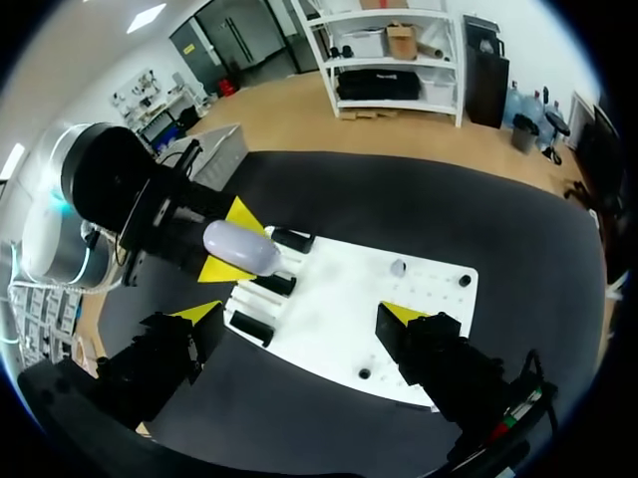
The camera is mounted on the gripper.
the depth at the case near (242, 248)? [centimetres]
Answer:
Somewhere near 11.9cm.
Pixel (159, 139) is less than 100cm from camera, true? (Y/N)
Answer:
N
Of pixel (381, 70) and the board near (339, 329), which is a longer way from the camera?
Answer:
The farther one is pixel (381, 70).
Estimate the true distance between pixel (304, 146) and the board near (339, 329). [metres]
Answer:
Somewhere around 1.704m.
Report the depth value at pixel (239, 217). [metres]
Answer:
About 0.147m.
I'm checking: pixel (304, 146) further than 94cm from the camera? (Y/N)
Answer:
Y
